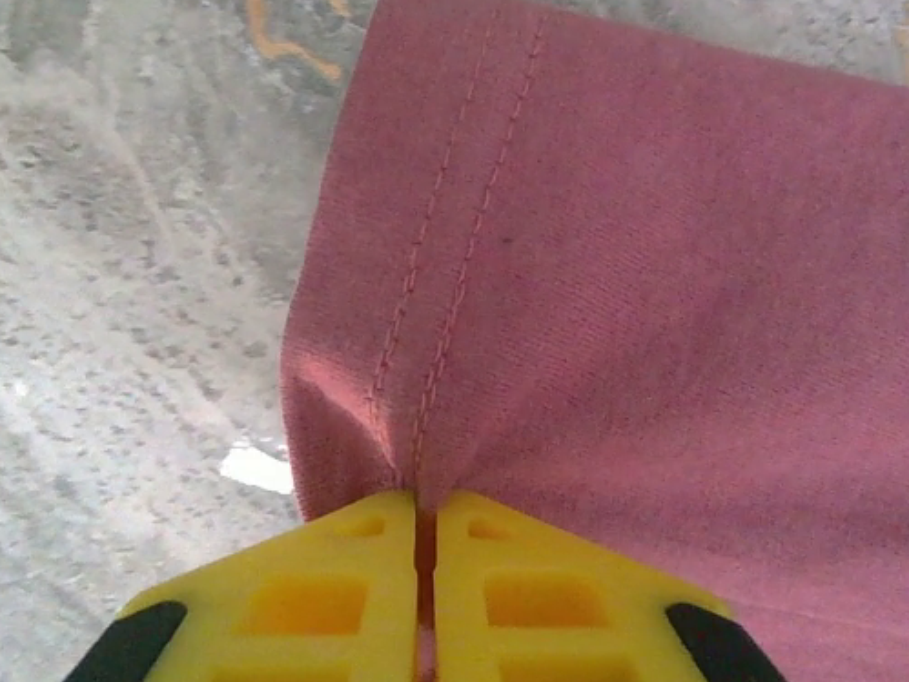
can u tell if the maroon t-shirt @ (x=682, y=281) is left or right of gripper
Right.

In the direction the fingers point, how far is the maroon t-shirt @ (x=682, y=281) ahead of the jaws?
Roughly 2.2 centimetres.

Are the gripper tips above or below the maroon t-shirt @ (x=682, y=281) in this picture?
Below.

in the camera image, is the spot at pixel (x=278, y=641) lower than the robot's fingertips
Yes.

